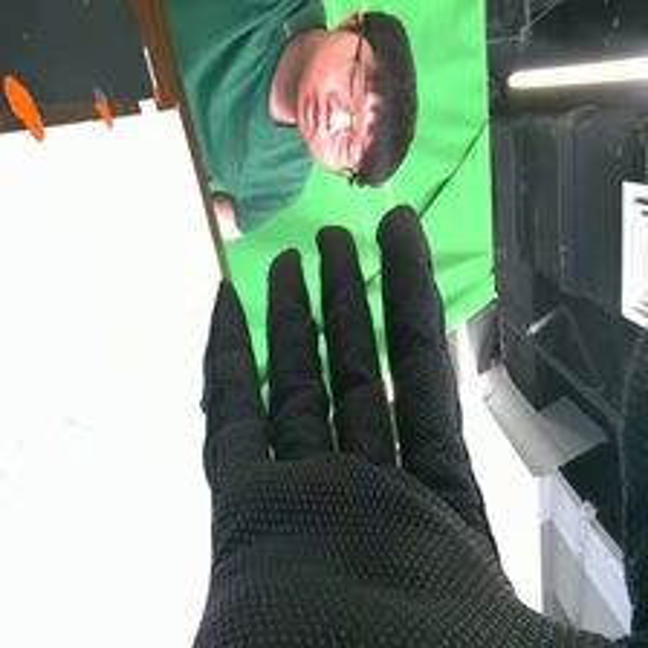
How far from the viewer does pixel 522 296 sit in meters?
2.07

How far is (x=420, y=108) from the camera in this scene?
4.025 feet

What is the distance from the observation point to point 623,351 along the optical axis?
5.583 ft

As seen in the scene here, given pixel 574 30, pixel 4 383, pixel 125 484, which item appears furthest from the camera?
pixel 574 30

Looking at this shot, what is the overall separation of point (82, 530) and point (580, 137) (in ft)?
6.65

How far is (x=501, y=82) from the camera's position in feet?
6.47

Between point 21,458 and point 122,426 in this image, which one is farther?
point 122,426

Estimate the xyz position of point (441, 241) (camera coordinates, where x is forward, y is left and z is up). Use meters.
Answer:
(1.303, -0.454, 0.179)

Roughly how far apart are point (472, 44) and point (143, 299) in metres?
1.30

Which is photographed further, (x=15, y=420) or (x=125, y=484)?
(x=125, y=484)

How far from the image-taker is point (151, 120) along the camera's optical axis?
329mm

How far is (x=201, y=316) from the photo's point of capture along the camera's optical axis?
376 mm

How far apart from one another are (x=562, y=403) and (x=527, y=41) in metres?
1.33

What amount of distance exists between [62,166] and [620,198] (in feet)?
6.37

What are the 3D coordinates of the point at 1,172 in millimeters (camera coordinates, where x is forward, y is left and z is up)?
(157, 157, 40)

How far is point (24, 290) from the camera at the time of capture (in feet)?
0.52

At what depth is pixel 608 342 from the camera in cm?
176.1
